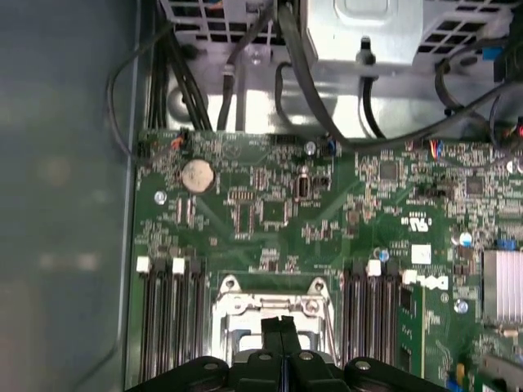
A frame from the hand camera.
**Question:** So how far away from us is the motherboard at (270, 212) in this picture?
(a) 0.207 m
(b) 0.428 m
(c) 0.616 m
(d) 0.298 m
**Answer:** a

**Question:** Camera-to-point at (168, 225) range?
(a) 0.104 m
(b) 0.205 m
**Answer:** b

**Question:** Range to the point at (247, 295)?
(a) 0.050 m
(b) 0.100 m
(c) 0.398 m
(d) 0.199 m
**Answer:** d

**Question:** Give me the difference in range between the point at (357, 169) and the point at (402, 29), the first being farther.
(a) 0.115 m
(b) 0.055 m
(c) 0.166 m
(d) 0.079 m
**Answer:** d

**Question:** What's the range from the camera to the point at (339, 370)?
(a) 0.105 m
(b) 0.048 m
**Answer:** a

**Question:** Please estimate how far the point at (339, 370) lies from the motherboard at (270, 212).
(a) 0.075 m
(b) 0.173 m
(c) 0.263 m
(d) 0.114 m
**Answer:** d

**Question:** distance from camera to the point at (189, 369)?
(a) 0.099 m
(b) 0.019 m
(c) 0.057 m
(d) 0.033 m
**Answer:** a

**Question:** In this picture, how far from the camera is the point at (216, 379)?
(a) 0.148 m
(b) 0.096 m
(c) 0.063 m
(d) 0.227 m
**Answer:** b

